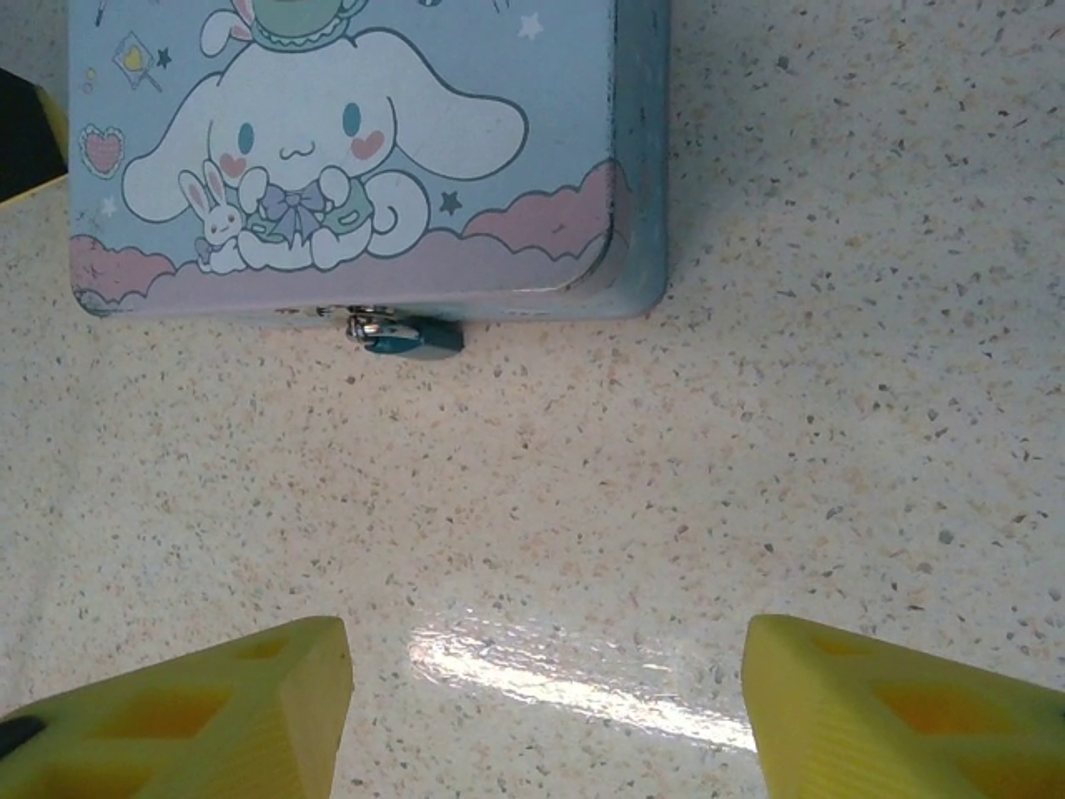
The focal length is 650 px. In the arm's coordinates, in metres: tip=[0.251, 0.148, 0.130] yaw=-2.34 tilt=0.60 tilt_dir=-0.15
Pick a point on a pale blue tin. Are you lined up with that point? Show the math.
Pale blue tin: at (358, 152)
Going straight down, the gripper lands at: (685, 522)
Error right in the picture ≈ -0.064 m
Error up in the picture ≈ 0.099 m
Picture right, in the arm's axes = (cos(yaw), sin(yaw)) = (cos(-2.34), sin(-2.34)) = (-0.696, -0.718)
Picture up, in the arm's axes = (-sin(yaw), cos(yaw)) = (0.718, -0.696)
Move = error right × picture right + error up × picture up = -0.064 × (-0.696, -0.718) + 0.099 × (0.718, -0.696) = (0.116, -0.023) m
New position = tip + move = (0.251, 0.148) + (0.116, -0.023) = (0.367, 0.125) m
Distance to move = √(0.116² + (-0.023)²) = 0.118 m
Lined up (within 0.02 m)? 0.118 ≥ 0.02, so no
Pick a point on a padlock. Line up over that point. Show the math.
Padlock: at (405, 335)
Going straight down, the gripper lands at: (685, 522)
Error right in the picture ≈ -0.080 m
Error up in the picture ≈ 0.060 m
Picture right, in the arm's axes = (cos(yaw), sin(yaw)) = (cos(-2.34), sin(-2.34)) = (-0.696, -0.718)
Picture up, in the arm's axes = (-sin(yaw), cos(yaw)) = (0.718, -0.696)
Move = error right × picture right + error up × picture up = -0.080 × (-0.696, -0.718) + 0.060 × (0.718, -0.696) = (0.099, 0.016) m
New position = tip + move = (0.251, 0.148) + (0.099, 0.016) = (0.350, 0.164) m
Distance to move = √(0.099² + 0.016²) = 0.100 m
Already lined up (within 0.02 m)? 0.100 ≥ 0.02, so no
